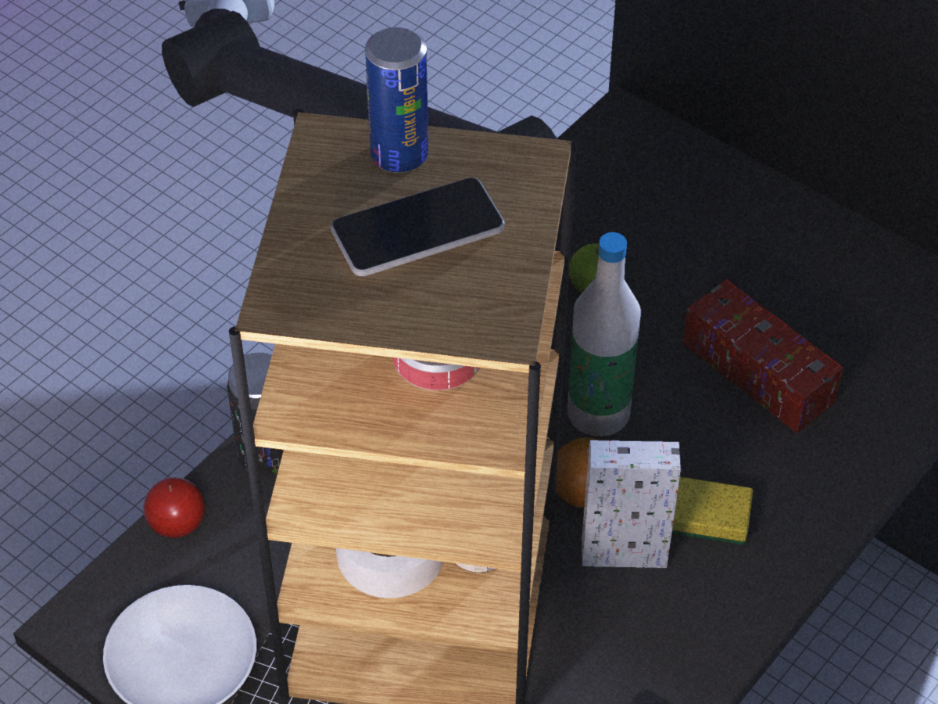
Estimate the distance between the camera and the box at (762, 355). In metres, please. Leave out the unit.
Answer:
2.38
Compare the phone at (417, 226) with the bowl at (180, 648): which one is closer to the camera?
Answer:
phone
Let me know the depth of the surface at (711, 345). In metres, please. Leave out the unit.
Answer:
2.43
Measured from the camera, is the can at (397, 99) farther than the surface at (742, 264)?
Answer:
no
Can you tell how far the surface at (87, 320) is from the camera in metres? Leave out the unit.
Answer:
3.32
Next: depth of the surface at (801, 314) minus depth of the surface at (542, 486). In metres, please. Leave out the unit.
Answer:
0.37
